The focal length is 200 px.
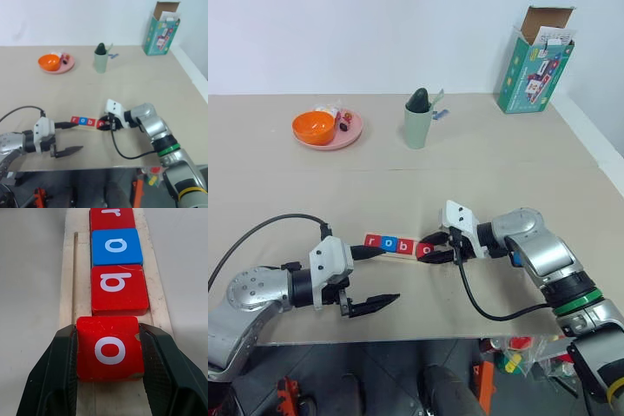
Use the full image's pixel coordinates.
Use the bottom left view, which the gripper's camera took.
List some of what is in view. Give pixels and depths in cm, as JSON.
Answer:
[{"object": "wooden tray", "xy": [67, 286], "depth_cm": 12.0}]

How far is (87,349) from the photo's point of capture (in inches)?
3.53

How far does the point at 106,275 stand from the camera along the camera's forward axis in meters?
0.116

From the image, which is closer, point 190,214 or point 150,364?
point 150,364

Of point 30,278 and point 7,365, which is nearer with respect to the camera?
point 7,365

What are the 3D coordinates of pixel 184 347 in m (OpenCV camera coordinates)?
(0.043, 0.019, 0.108)

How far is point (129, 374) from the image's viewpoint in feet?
0.283

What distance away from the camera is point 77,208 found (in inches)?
6.01

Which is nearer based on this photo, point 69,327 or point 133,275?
point 69,327

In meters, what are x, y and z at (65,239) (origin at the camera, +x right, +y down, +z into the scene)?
(-0.027, -0.052, 0.137)

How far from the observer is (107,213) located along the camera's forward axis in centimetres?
14.1

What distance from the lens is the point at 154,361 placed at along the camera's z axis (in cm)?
7.6

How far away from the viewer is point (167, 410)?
66mm

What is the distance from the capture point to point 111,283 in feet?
0.371

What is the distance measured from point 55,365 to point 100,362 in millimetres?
28

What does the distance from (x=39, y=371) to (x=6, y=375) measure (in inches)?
1.83

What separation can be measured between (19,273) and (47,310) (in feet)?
0.122

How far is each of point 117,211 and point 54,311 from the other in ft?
0.286
